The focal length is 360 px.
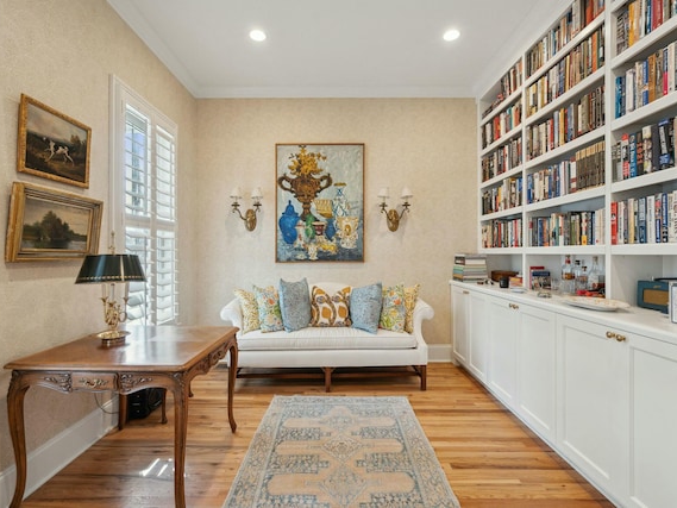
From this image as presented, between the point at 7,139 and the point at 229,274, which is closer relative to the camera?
the point at 7,139

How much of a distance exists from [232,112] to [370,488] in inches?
156

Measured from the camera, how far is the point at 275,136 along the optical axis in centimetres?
422

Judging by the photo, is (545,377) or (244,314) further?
(244,314)

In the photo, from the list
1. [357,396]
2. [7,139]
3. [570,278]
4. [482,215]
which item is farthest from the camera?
[482,215]

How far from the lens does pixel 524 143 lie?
10.3ft

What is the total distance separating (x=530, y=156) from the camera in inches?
122

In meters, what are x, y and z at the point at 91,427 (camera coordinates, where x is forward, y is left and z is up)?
(2.43, 1.66, -1.17)

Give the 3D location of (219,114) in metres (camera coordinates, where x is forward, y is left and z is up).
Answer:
(4.23, 1.39, 1.63)

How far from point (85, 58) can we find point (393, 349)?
128 inches

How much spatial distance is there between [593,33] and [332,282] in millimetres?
3076

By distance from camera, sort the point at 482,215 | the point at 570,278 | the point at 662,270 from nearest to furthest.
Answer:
the point at 662,270 → the point at 570,278 → the point at 482,215

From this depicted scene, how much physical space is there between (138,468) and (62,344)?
873 mm

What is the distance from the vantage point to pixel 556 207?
308 cm

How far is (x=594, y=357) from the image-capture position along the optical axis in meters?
1.92

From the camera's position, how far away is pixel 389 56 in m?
3.51

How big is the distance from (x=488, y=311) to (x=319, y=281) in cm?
188

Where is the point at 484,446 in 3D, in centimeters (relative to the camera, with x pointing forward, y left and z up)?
(241, -98, -129)

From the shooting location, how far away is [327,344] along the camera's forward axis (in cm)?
339

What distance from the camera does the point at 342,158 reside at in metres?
4.21

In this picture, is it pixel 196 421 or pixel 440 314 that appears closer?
pixel 196 421

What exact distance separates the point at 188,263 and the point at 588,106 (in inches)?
151

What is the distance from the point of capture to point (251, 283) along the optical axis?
4229 millimetres
